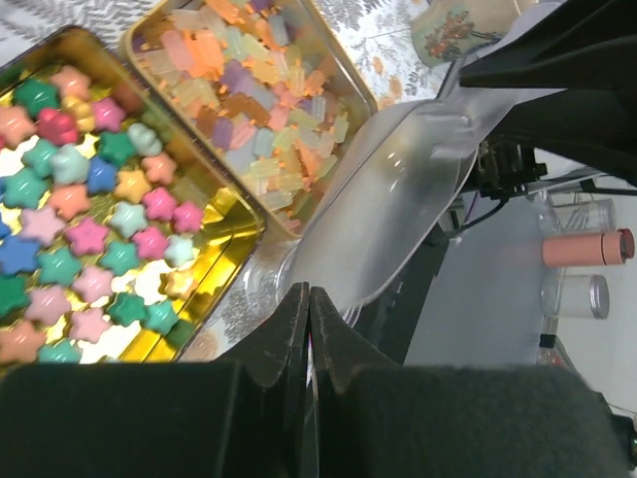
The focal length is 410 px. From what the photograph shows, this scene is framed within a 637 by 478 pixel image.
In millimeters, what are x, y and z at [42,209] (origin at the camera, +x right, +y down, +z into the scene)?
(-160, -17, 229)

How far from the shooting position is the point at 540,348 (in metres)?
0.787

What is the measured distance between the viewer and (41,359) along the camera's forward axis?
8.77 inches

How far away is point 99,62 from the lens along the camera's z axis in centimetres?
24.1

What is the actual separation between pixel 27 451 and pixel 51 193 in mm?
258

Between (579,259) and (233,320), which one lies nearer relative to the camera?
(233,320)

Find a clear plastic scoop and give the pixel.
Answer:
[393,200]

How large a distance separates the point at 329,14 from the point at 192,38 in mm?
200

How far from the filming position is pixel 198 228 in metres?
0.297

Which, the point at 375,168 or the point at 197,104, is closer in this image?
the point at 375,168

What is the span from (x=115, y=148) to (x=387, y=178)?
186 mm

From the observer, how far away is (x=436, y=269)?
0.549 metres

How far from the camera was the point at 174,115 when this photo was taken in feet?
0.838

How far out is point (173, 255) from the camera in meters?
0.283

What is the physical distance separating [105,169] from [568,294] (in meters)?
0.855

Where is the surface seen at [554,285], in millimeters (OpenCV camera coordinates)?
(500, 100, 857)

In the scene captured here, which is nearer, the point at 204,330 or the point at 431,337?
the point at 204,330

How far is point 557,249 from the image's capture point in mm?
830
